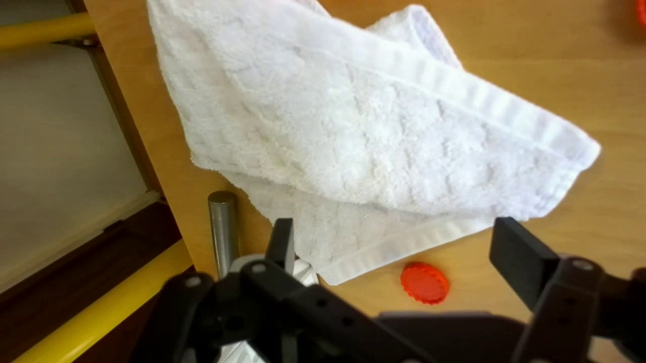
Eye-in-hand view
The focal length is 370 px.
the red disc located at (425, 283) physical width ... 3.2 cm
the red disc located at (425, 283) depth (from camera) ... 24.8 cm
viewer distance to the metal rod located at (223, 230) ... 31.8 cm
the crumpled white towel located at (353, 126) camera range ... 17.5 cm
